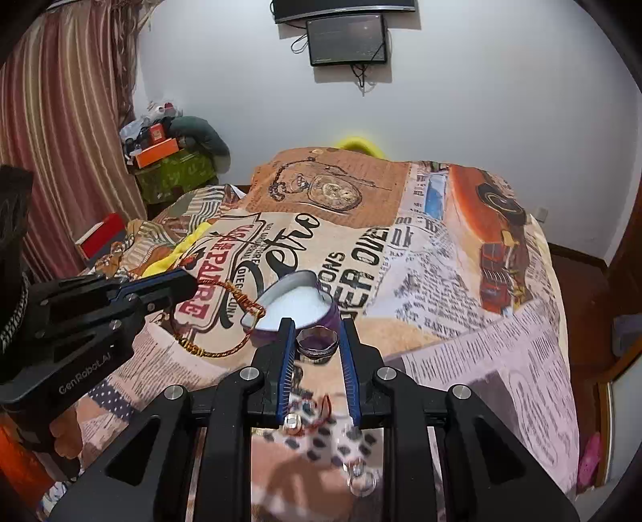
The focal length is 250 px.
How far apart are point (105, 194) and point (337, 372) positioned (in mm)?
1909

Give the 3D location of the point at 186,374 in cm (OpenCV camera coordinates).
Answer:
(-13.8, 11.9, 22.8)

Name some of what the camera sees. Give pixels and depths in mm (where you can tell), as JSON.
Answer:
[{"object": "striped curtain", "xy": [60, 141]}, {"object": "silver ring", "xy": [317, 341]}, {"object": "printed bedspread", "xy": [441, 281], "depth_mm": 300}, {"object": "purple heart-shaped box", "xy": [299, 306], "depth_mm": 262}]

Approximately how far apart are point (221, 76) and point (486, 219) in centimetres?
166.0

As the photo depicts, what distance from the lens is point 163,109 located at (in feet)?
3.899

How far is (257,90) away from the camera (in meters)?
1.201

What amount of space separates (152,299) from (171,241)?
34.64 inches

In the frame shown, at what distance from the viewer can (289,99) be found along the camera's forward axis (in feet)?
3.919

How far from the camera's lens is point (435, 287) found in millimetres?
287

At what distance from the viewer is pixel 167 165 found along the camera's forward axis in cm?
124.9

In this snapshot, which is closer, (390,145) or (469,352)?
(469,352)

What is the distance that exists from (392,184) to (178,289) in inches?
24.44

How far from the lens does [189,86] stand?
126.6 cm

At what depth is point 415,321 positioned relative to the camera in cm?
23.6

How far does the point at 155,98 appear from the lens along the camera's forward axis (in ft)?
4.530

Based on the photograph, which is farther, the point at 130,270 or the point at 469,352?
the point at 130,270

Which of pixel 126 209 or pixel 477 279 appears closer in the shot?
pixel 477 279

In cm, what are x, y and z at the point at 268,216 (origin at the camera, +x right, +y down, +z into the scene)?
(-9.2, -10.3, 50.4)
